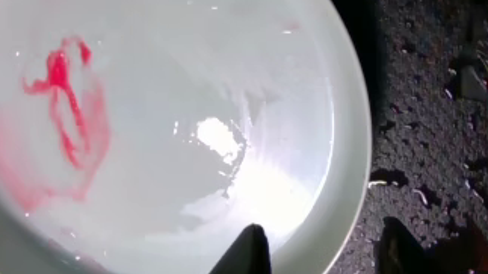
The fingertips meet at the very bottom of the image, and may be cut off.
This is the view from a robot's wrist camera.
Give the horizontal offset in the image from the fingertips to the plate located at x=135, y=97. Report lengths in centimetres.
Left by 7.1 cm
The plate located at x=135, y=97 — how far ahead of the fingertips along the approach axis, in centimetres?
10.4 cm
